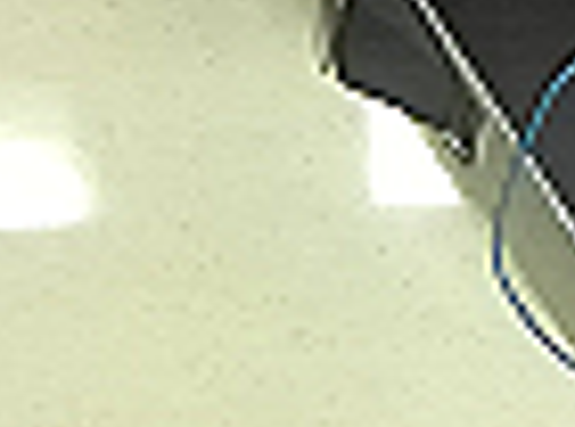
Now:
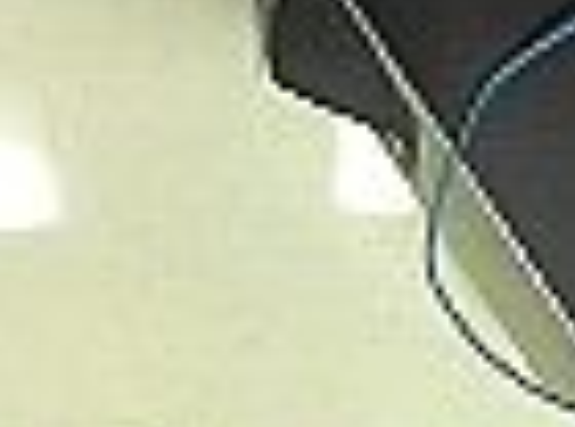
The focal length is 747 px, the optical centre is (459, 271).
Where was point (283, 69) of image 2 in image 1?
[348, 68]
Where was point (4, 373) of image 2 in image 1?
[60, 365]
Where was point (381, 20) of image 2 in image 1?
[453, 17]
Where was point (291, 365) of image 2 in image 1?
[338, 358]
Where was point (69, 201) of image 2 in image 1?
[125, 196]
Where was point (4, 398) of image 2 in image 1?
[60, 389]
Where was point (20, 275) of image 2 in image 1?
[77, 269]
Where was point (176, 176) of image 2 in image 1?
[228, 172]
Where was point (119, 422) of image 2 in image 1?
[170, 414]
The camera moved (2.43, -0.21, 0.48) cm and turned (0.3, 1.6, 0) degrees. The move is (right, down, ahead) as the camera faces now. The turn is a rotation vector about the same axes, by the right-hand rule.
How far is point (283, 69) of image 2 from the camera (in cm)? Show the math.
Match in image 1: (348, 68)
Lens distortion: small
Without the rotation = (348, 68) rotated by (-0.3, -1.6, 0) degrees = (327, 71)
Shift in x = 327 - 283 = 44 px
Pixels from centre = 327 - 459 = -132 px
Depth = (focal length × move right - pixels from centre × move ahead) / shift = (747 × 2.43 - (-132) × 0.48) / 44 = (1815.21 - (-63.36)) / 44 = 1878.57 / 44 = 42.7 cm
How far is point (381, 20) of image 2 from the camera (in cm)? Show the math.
Match in image 1: (453, 17)
Lens distortion: small
Without the rotation = (453, 17) rotated by (-0.3, -1.6, 0) degrees = (432, 21)
Shift in x = 432 - 381 = 51 px
Pixels from centre = 432 - 459 = -27 px
Depth = (focal length × move right - pixels from centre × move ahead) / shift = (747 × 2.43 - (-27) × 0.48) / 51 = (1815.21 - (-12.96)) / 51 = 1828.17 / 51 = 35.8 cm
